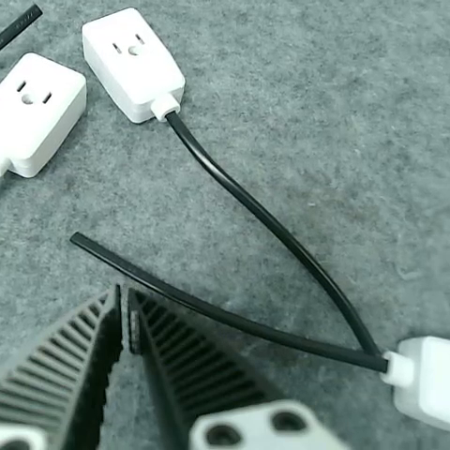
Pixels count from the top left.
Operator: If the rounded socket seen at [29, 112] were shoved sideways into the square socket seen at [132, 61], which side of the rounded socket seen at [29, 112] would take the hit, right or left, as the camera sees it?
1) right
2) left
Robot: 1
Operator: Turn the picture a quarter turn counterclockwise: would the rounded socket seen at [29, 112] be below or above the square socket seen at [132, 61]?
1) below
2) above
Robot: 1
